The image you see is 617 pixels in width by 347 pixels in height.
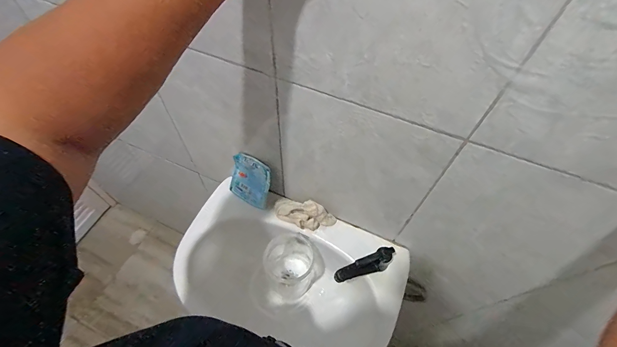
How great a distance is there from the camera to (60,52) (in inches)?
8.17

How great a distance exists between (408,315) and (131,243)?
50.21 inches

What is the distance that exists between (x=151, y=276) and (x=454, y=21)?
155.5 cm

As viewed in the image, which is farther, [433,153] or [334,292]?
[334,292]

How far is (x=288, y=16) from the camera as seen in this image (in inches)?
12.80

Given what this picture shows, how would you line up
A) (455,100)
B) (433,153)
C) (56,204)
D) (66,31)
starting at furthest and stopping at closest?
(433,153) → (455,100) → (56,204) → (66,31)

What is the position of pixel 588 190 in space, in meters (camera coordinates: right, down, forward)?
(0.302, 0.018, 0.330)

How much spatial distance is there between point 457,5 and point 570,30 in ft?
0.277

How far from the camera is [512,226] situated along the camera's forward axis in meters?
0.436

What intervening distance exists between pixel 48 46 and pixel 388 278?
583mm

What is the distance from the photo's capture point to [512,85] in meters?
0.281

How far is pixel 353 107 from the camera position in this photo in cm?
38.6

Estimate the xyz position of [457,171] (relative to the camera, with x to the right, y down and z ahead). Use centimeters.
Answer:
(19.3, -0.2, 39.6)

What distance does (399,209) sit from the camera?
524 millimetres

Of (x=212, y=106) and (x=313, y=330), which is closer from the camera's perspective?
(x=212, y=106)

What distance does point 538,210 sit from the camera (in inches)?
15.14

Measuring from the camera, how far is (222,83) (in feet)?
1.568

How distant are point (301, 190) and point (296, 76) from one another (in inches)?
10.81

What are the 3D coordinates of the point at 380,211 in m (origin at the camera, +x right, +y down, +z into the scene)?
(0.132, 0.070, 0.561)

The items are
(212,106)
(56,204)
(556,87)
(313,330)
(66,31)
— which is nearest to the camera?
(66,31)

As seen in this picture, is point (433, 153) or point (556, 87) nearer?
point (556, 87)

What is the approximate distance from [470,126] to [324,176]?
10.31 inches

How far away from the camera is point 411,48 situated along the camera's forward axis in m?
0.294
